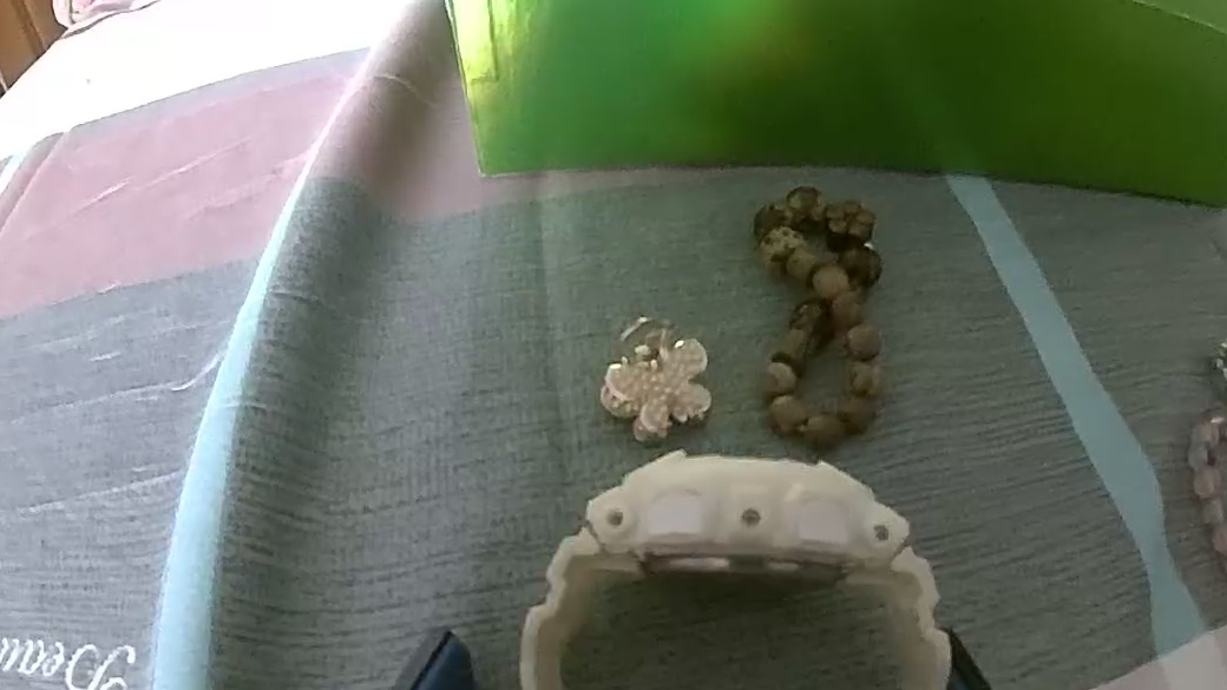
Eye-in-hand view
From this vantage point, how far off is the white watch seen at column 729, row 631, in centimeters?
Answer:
The white watch seen at column 729, row 631 sits about 13.0 centimeters away.
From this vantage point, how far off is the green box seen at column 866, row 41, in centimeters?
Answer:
The green box seen at column 866, row 41 sits about 16.1 centimeters away.
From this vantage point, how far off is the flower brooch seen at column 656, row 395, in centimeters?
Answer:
The flower brooch seen at column 656, row 395 sits about 14.3 centimeters away.
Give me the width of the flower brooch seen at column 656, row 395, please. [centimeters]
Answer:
2.2 centimeters, roughly.
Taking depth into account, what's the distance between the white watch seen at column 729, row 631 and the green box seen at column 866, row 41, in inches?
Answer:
I get 5.8 inches.
